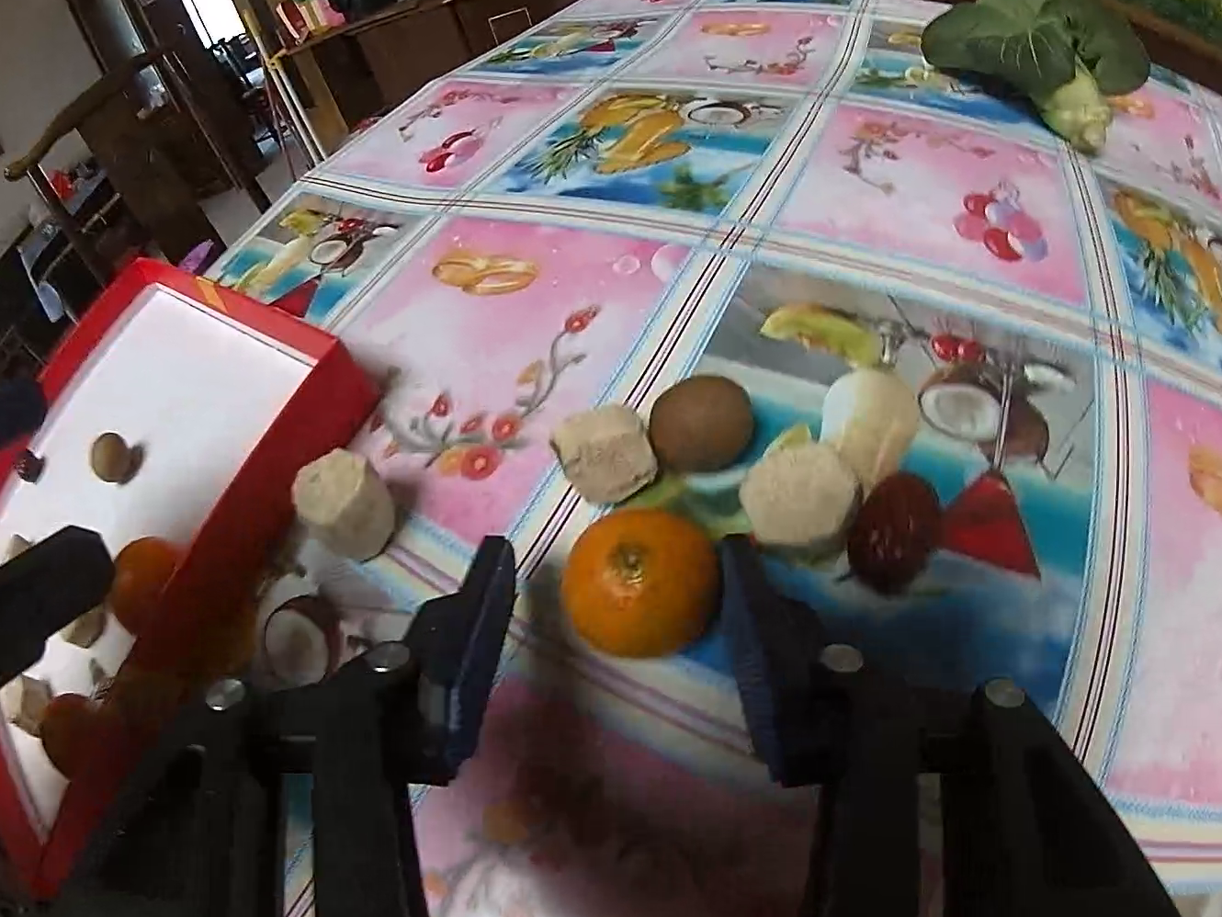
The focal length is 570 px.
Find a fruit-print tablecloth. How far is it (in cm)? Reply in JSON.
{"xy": [893, 218], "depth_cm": 18.6}
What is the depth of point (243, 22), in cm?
137.4
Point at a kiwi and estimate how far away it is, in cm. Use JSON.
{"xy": [699, 420], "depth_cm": 13.1}
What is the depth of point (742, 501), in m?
0.122
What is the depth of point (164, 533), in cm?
16.0
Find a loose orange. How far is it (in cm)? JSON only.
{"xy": [639, 582], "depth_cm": 10.3}
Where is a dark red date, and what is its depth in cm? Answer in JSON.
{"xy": [893, 529], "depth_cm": 10.6}
